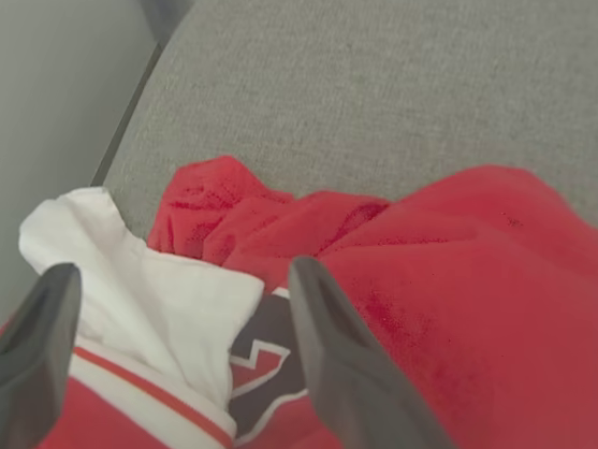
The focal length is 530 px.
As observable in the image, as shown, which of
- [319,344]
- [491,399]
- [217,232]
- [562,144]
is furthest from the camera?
[562,144]

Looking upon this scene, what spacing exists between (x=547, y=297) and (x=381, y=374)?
100mm

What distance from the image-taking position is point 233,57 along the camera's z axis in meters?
0.27

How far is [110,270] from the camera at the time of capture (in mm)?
174

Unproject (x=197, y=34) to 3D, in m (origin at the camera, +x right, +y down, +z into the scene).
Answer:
(-0.055, -0.102, 0.277)

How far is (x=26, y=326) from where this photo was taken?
3.16 inches

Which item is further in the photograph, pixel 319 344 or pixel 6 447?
pixel 319 344

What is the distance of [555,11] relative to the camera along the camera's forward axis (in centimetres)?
26.5

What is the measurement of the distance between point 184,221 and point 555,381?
0.410 feet

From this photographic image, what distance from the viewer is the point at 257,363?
0.15 metres

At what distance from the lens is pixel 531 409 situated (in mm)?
149

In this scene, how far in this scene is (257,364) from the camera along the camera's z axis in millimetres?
147

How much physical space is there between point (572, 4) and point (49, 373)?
28.2 cm

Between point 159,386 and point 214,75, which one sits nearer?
point 159,386

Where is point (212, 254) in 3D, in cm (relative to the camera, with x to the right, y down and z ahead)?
(-3.0, 1.0, 17.8)

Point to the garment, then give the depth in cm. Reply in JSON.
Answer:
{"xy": [495, 328], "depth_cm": 15.2}

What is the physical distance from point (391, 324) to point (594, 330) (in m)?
0.06

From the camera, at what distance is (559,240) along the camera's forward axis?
18.2 centimetres
